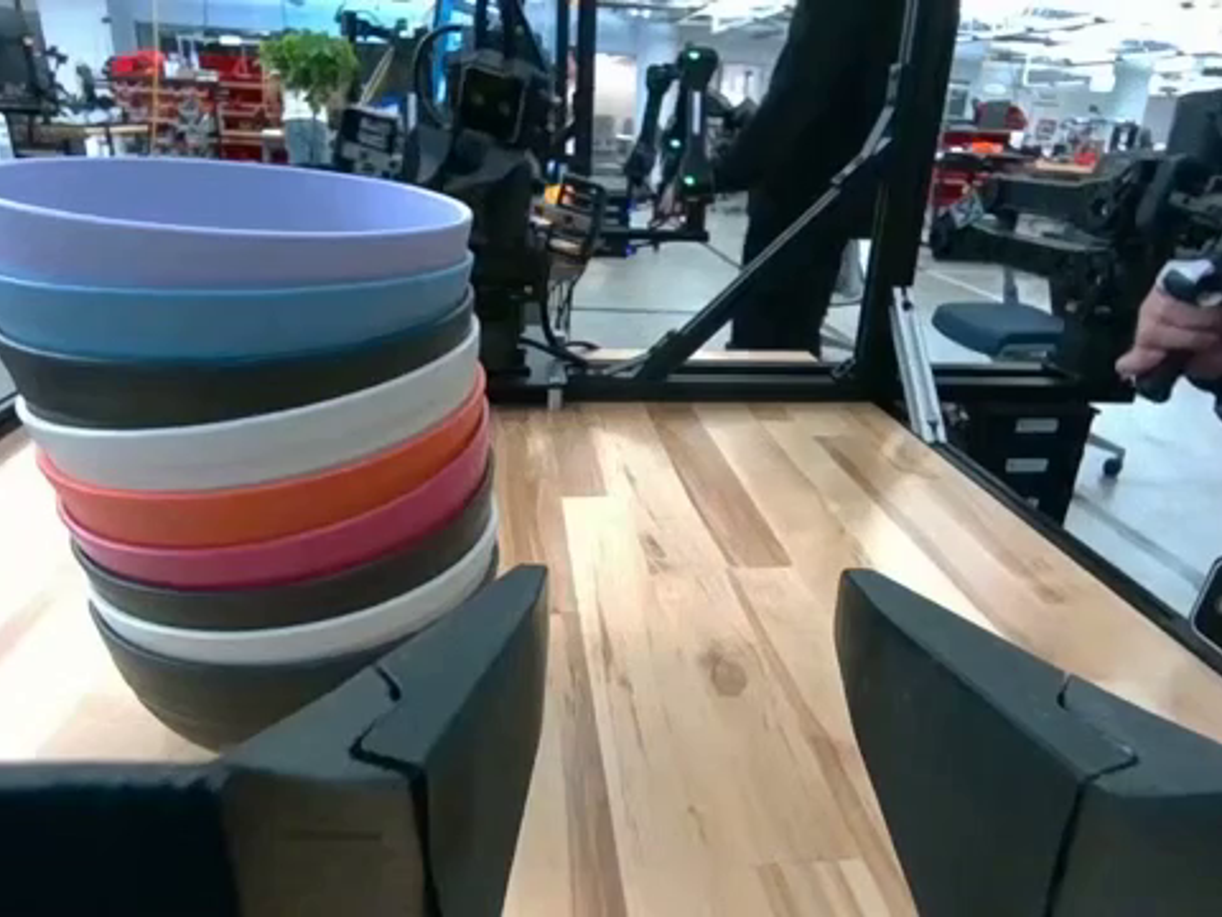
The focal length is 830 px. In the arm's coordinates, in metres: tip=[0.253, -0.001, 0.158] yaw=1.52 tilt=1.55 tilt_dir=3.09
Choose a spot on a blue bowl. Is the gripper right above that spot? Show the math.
Blue bowl: at (70, 319)
Going straight down, the gripper lands: below the picture
Offset right in the picture ≈ -0.153 m
Offset up in the picture ≈ 0.112 m
Picture right, in the arm's axes = (cos(yaw), sin(yaw)) = (cos(1.52), sin(1.52)) = (0.051, 0.999)
Picture up, in the arm's axes = (-sin(yaw), cos(yaw)) = (-0.999, 0.051)
Move = offset right · picture right + offset up · picture up = -0.153 · (0.051, 0.999) + 0.112 · (-0.999, 0.051) = (-0.120, -0.147) m
Target = tip + move = (0.253, -0.001) + (-0.120, -0.147) = (0.133, -0.148) m
Distance to move = √((-0.120)² + (-0.147)²) = 0.190 m
Lined up (within 0.02 m)? 0.190 ≥ 0.02, so no
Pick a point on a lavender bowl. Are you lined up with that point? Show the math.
Lavender bowl: at (238, 240)
Going straight down, the gripper lands: below the picture
Offset right in the picture ≈ -0.111 m
Offset up in the picture ≈ 0.120 m
Picture right, in the arm's axes = (cos(yaw), sin(yaw)) = (cos(1.52), sin(1.52)) = (0.051, 0.999)
Picture up, in the arm's axes = (-sin(yaw), cos(yaw)) = (-0.999, 0.051)
Move = offset right · picture right + offset up · picture up = -0.111 · (0.051, 0.999) + 0.120 · (-0.999, 0.051) = (-0.126, -0.105) m
Target = tip + move = (0.253, -0.001) + (-0.126, -0.105) = (0.127, -0.106) m
Distance to move = √((-0.126)² + (-0.105)²) = 0.164 m
Lined up (within 0.02 m)? 0.164 ≥ 0.02, so no
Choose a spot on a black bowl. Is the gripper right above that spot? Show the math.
Black bowl: at (92, 393)
Going straight down, the gripper lands: below the picture
Offset right in the picture ≈ -0.152 m
Offset up in the picture ≈ 0.112 m
Picture right, in the arm's axes = (cos(yaw), sin(yaw)) = (cos(1.52), sin(1.52)) = (0.051, 0.999)
Picture up, in the arm's axes = (-sin(yaw), cos(yaw)) = (-0.999, 0.051)
Move = offset right · picture right + offset up · picture up = -0.152 · (0.051, 0.999) + 0.112 · (-0.999, 0.051) = (-0.120, -0.146) m
Target = tip + move = (0.253, -0.001) + (-0.120, -0.146) = (0.133, -0.147) m
Distance to move = √((-0.120)² + (-0.146)²) = 0.189 m
Lined up (within 0.02 m)? 0.189 ≥ 0.02, so no
